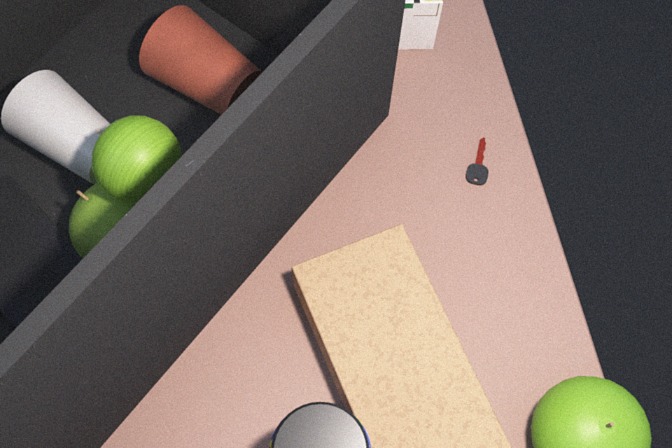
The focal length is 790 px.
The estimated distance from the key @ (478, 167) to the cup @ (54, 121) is 357mm.
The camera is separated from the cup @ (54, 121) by 632mm.
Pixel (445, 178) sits 687mm from the camera.
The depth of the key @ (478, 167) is 688mm.
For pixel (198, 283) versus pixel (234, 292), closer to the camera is pixel (198, 283).
